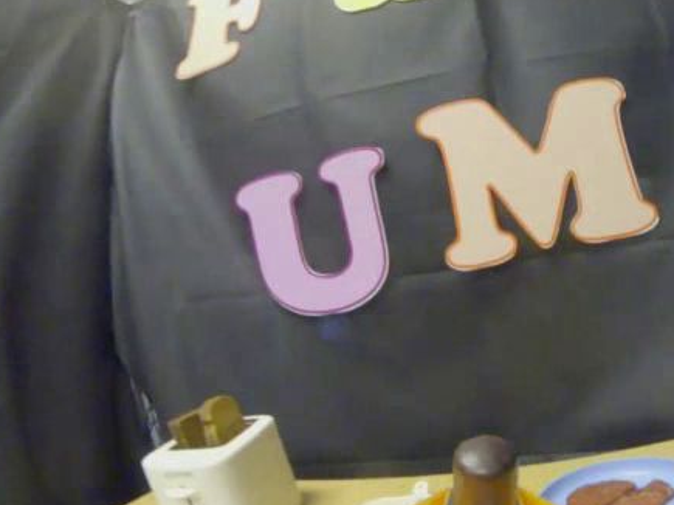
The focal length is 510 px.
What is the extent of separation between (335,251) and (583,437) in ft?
1.891

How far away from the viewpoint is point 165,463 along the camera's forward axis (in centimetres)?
52.0

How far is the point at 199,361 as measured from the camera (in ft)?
3.363

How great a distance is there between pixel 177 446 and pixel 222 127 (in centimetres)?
74.0

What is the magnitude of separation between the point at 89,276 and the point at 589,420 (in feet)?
3.416

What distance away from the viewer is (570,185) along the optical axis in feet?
2.494

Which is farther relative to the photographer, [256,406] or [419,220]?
[256,406]

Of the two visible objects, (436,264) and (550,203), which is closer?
(550,203)

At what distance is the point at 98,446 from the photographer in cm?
91.5

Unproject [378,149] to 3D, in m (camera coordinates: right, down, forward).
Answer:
(0.069, -0.214, 0.908)

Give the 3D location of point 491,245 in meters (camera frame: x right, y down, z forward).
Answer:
(0.253, -0.015, 0.807)

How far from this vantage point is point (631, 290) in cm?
70.5

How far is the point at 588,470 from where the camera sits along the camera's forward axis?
509 mm

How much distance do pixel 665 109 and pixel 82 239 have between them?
117.1 centimetres

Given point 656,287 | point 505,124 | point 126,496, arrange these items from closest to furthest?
point 656,287
point 505,124
point 126,496

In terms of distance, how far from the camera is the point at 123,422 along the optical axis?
992mm

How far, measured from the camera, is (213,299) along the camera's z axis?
40.04 inches

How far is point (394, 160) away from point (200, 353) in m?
0.589

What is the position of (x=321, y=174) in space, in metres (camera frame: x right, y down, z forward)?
(-0.034, -0.168, 0.952)

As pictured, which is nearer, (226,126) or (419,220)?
(419,220)

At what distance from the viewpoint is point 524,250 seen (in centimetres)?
78.6

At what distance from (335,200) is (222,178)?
27.2 cm

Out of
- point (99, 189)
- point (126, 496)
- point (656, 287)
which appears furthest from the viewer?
point (99, 189)
